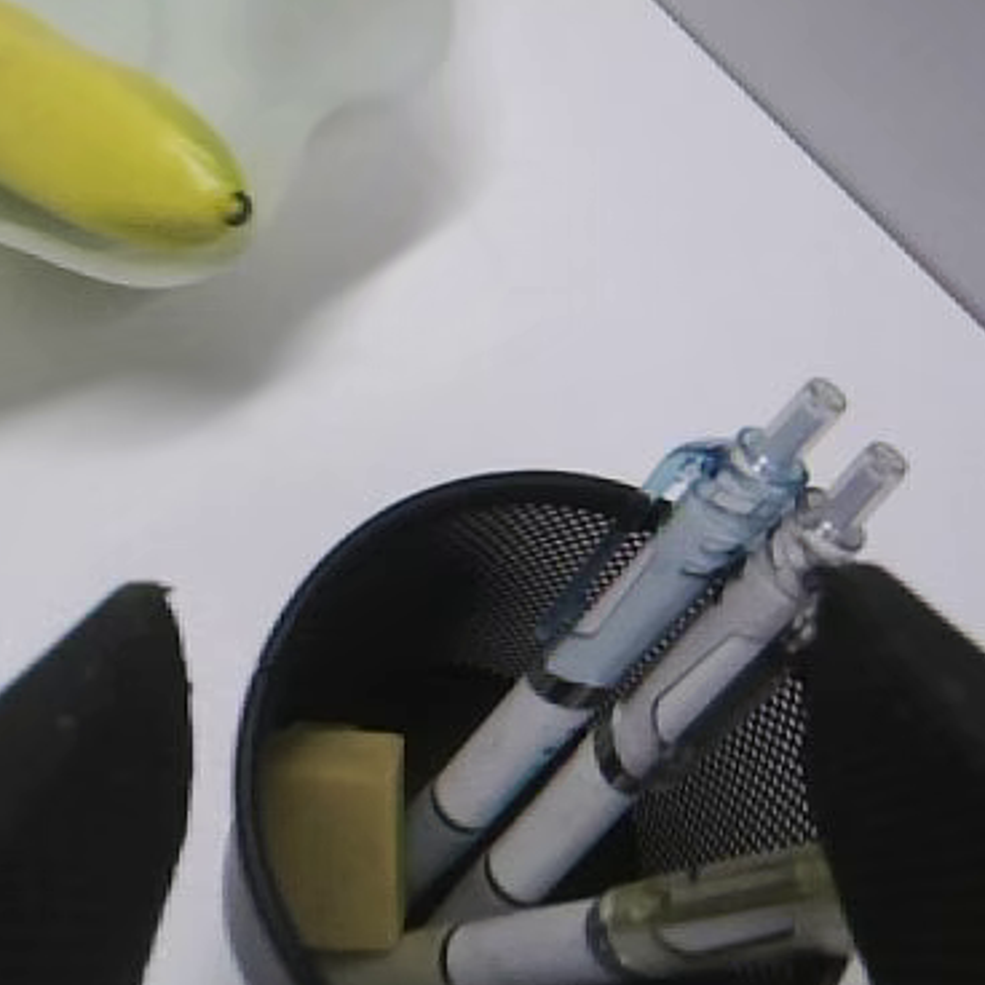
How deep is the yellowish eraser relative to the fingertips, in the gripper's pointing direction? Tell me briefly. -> The yellowish eraser: 4.6 cm.
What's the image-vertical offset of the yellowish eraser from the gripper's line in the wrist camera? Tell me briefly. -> I'd say 6.1 cm down.
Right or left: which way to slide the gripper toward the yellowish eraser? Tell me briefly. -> Pretty sure it's left.
